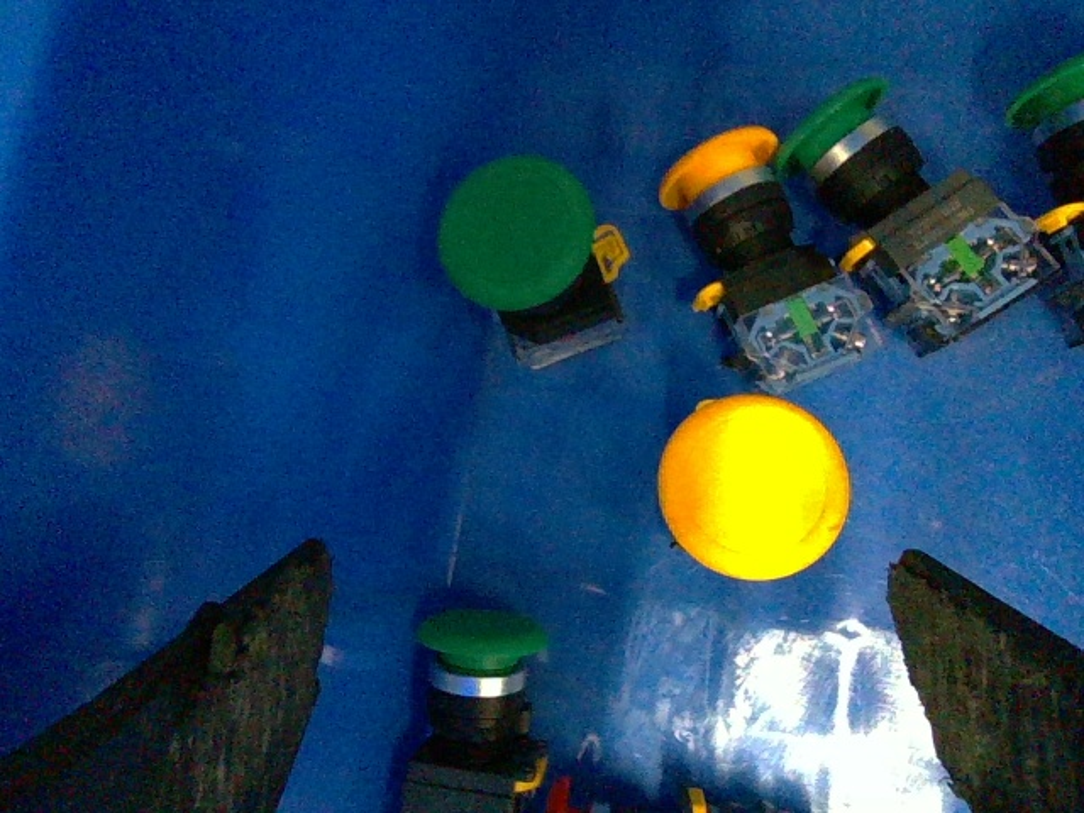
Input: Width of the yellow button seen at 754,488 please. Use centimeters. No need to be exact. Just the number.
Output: 4
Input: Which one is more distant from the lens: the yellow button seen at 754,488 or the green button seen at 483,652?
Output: green button
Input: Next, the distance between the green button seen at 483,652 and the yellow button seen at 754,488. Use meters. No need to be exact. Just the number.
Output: 0.09
